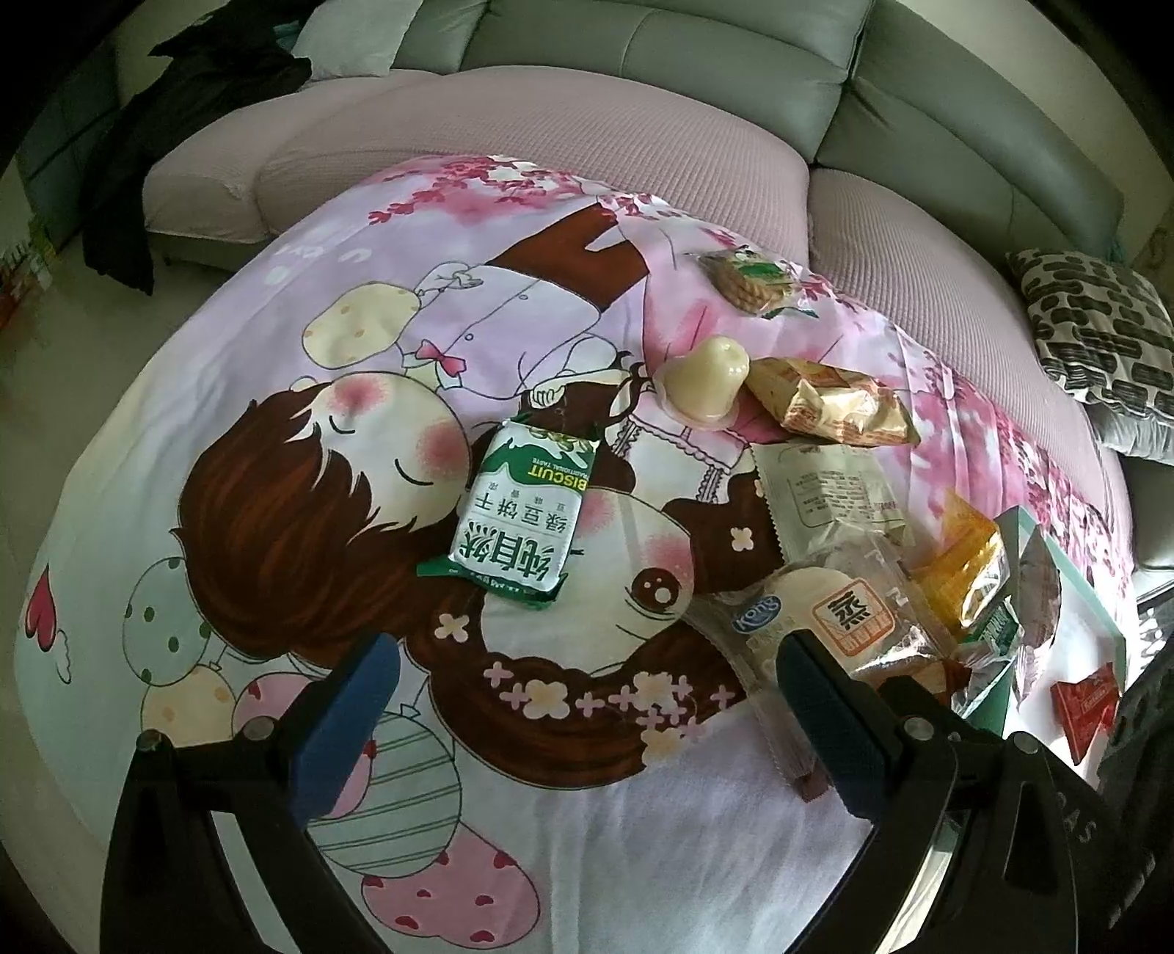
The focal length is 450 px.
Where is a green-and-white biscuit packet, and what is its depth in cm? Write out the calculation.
Pixel: (517, 517)
Edge pixels: (470, 488), (577, 522)
Apparent size = √((577 - 470)² + (522 - 488)²) = 112 px
Real size ≈ 4.1 cm
Depth = focal length · real size / apparent size = 450 · 4.1 / 112 = 16.5 cm
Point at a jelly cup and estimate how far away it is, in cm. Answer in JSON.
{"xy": [708, 378], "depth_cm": 19.8}
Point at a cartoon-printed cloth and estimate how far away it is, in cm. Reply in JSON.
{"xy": [308, 470], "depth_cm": 17.1}
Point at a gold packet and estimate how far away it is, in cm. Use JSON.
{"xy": [829, 404], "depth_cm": 18.9}
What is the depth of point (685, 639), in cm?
17.1
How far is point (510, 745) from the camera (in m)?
0.145
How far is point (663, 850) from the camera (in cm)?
13.4
